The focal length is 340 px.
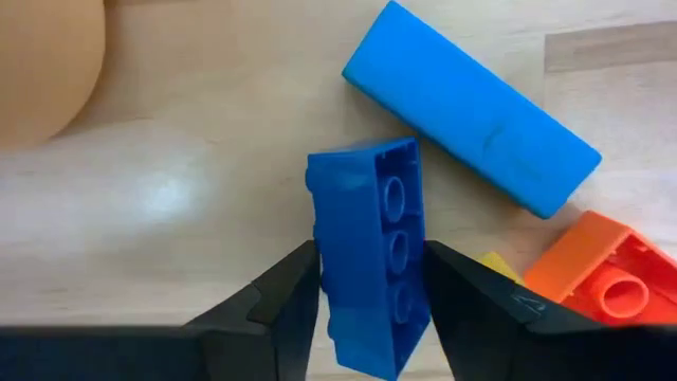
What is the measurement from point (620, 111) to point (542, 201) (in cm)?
4.2

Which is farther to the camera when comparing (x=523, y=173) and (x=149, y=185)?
(x=149, y=185)

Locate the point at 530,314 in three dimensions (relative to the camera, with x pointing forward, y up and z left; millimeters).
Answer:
(60, -21, -34)

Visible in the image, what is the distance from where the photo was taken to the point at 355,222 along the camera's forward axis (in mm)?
86

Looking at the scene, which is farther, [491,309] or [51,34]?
[51,34]

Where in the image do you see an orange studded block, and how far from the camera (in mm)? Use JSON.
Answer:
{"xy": [598, 276], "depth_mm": 98}

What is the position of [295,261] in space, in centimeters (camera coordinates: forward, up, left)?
(8.7, -1.7, 1.2)

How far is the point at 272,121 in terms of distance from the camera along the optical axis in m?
0.116

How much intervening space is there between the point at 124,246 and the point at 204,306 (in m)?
0.039

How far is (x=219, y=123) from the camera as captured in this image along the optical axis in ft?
0.386

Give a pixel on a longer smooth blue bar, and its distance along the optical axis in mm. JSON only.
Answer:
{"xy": [472, 106], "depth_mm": 96}

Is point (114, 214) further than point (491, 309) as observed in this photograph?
Yes

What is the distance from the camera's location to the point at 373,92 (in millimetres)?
97

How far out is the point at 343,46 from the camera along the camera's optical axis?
0.358ft

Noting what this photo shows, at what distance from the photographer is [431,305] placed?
0.317ft

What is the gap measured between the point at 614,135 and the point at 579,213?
2.7 cm

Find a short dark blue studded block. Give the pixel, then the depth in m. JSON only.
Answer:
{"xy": [369, 254], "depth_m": 0.086}

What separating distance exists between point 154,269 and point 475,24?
14.3 cm

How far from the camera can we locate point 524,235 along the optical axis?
0.118 meters

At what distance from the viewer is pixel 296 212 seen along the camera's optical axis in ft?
0.404
